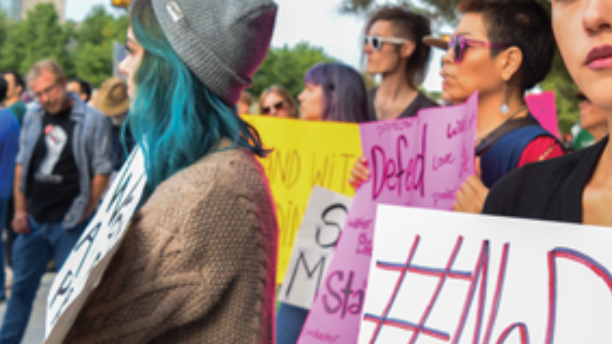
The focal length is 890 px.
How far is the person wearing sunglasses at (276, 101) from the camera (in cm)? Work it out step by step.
Opposite edges: (259, 101), (297, 101)
Actual size ≈ 29.5 cm
Size in pixels = 297 - 259 = 38 px
Depth = focal length * actual size / size in pixels = 890 * 29.5 / 38 = 690.9 cm
